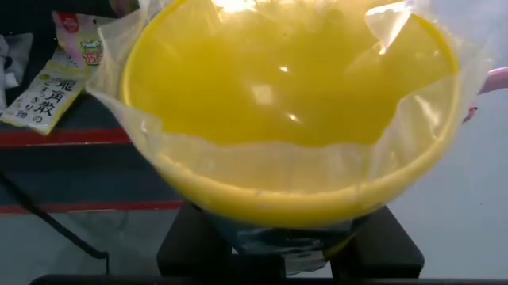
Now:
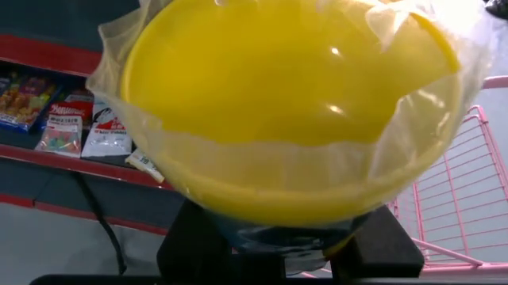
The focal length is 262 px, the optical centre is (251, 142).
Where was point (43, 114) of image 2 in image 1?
out of view
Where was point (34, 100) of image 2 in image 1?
out of view
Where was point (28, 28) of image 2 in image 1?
out of view
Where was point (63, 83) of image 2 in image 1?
out of view
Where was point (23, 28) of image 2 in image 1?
out of view
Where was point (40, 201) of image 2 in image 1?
out of view
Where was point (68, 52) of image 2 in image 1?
out of view
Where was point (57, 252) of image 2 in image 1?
out of view
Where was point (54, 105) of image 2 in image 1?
out of view
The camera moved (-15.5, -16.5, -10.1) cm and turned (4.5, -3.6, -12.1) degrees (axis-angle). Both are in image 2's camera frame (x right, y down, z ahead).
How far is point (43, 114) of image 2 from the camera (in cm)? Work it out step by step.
Same point in image 1: out of view, so can't triangulate
Depth ≈ 77.5 cm
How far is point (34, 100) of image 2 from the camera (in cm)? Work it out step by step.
Same point in image 1: out of view, so can't triangulate
Depth ≈ 78.5 cm
